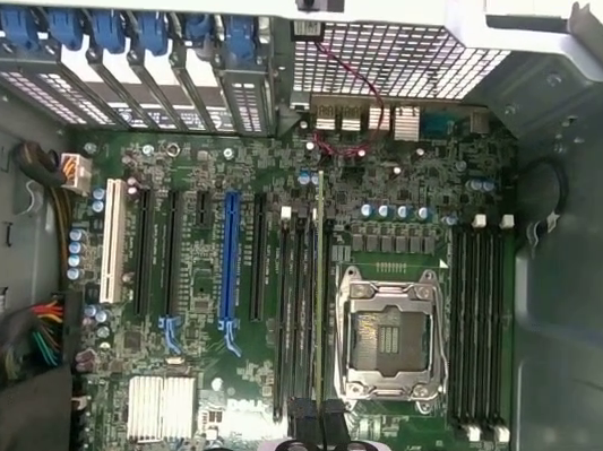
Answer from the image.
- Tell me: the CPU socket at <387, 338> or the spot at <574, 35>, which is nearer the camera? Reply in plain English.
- It's the spot at <574, 35>.
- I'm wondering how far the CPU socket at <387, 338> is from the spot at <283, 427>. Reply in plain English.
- The distance is about 9.6 cm.
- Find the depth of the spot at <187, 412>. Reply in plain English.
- It's roughly 29.8 cm from the lens.
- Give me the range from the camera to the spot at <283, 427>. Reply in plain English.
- It's about 30.3 cm away.
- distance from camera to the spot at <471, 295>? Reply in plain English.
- Depth: 31.7 cm.
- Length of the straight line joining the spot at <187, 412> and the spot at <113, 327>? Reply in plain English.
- About 7.9 cm, straight-line.
